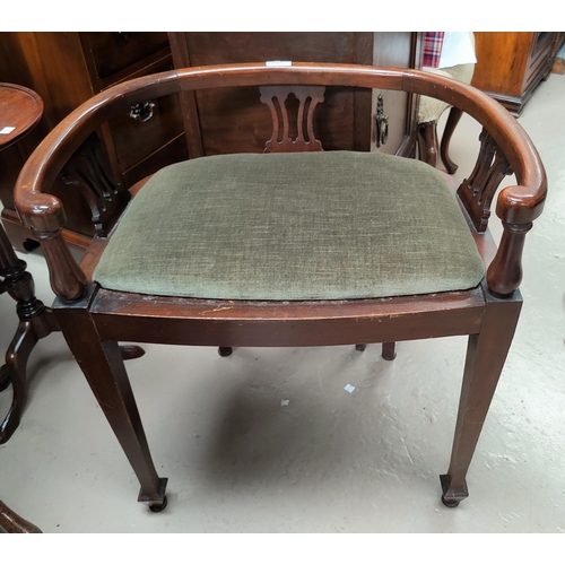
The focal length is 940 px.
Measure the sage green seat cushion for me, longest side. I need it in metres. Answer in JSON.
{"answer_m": 0.49}
